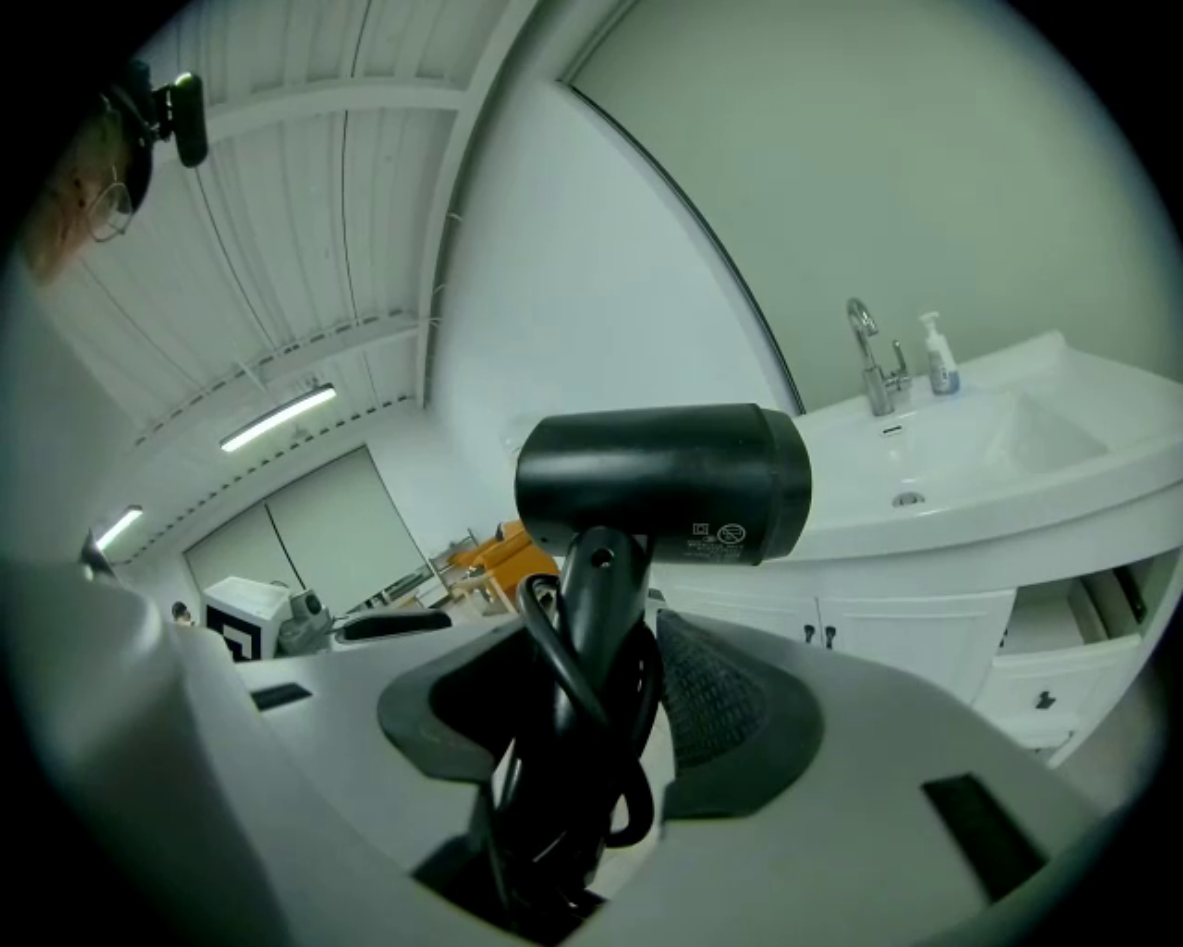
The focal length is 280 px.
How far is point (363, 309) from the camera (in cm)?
178.3
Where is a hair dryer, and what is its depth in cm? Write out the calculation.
Location: (660, 483)
Edges: (662, 407), (662, 561)
Size in the image = 561 - 407 = 154 px
True size ≈ 6.5 cm
Distance from the camera = focal length × true size / size in the image = 280 × 6.5 / 154 = 11.8 cm
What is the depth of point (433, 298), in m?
2.076
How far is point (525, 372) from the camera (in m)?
1.532
